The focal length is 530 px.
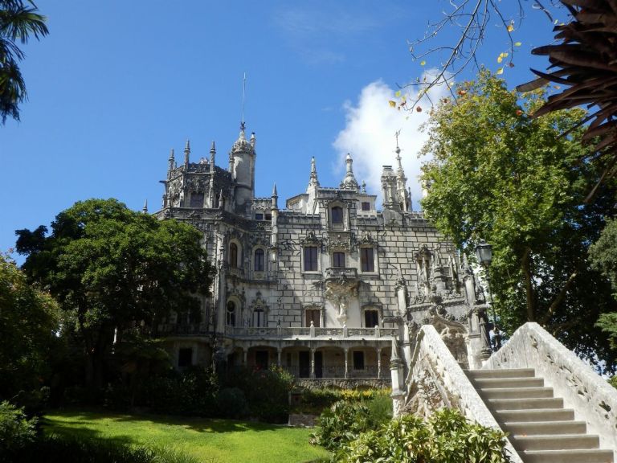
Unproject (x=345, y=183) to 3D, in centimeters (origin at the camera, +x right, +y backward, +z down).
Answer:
(359, -5134, -460)

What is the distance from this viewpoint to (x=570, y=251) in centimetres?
2422

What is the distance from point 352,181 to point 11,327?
40.7m

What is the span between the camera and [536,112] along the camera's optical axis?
4.90m

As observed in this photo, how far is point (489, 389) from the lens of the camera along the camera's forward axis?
9.30 meters

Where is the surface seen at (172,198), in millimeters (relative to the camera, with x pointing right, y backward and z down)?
(-9531, -37375, -2277)

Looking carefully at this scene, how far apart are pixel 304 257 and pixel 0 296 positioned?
80.5 feet

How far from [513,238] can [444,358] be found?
1435 centimetres

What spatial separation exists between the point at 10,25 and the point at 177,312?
58.2ft

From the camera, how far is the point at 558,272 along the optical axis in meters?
24.7

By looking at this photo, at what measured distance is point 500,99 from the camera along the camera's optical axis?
2517 cm

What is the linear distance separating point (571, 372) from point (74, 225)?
81.5ft

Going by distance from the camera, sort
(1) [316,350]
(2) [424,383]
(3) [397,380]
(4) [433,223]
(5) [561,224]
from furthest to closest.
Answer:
1. (1) [316,350]
2. (4) [433,223]
3. (5) [561,224]
4. (3) [397,380]
5. (2) [424,383]

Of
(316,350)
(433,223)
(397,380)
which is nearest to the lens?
(397,380)

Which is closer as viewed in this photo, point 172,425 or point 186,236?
point 172,425

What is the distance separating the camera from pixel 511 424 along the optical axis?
8.11 m

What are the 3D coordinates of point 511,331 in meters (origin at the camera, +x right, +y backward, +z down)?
(10.10, -26.59, 4.98)

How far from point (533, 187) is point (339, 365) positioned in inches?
665

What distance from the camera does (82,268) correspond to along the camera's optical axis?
2502 centimetres

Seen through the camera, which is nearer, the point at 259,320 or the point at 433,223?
the point at 433,223

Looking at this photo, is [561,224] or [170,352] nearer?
[561,224]

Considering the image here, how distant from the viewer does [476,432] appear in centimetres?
686

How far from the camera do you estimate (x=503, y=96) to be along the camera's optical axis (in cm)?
2522
